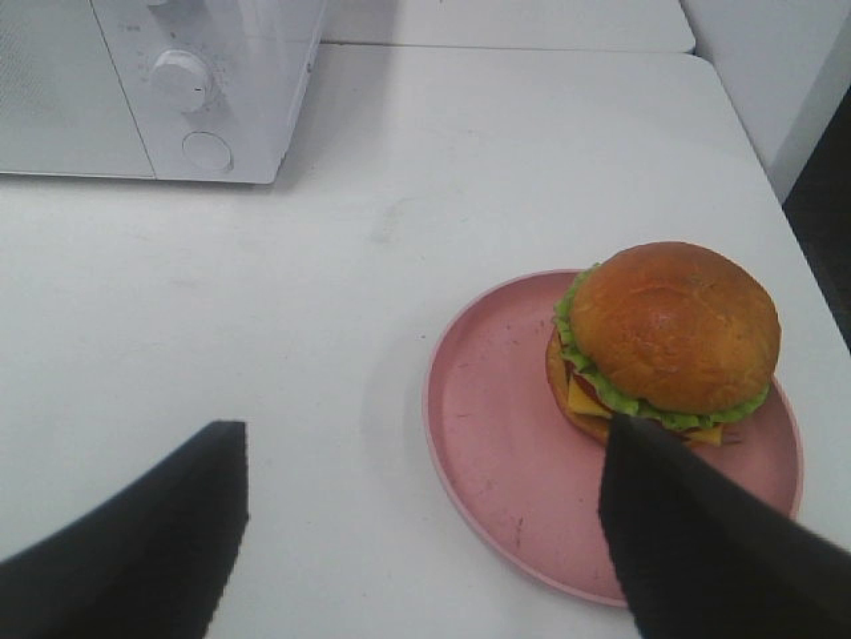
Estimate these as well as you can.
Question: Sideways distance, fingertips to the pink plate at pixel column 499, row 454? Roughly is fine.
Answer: right 2 in

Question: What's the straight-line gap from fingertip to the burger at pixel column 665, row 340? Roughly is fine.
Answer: 9 in

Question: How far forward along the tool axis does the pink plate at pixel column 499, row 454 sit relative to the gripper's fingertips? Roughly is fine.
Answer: 9 in

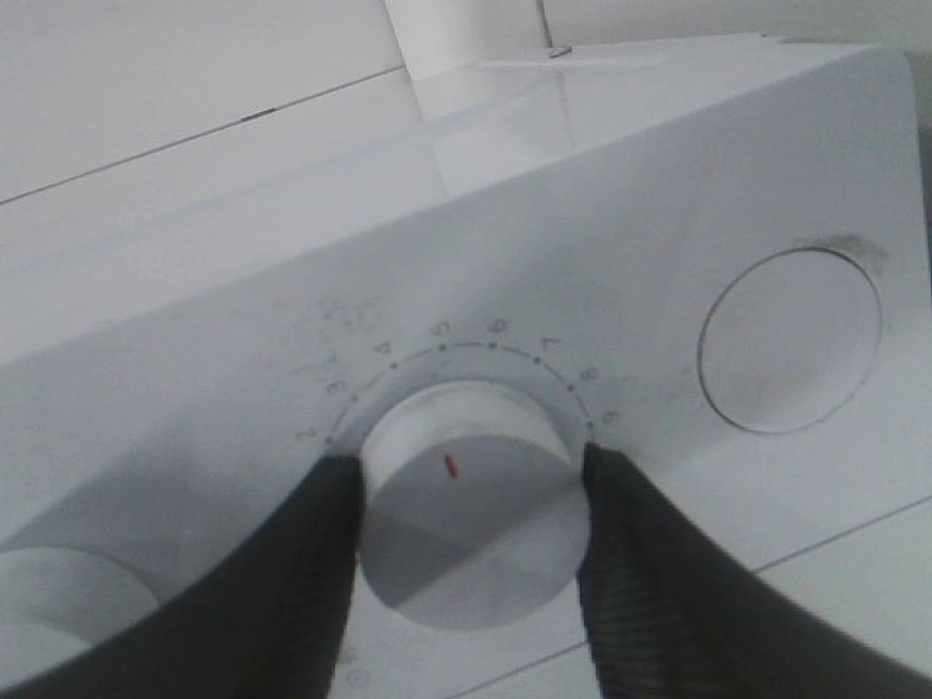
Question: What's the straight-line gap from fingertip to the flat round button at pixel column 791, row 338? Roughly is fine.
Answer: 3 in

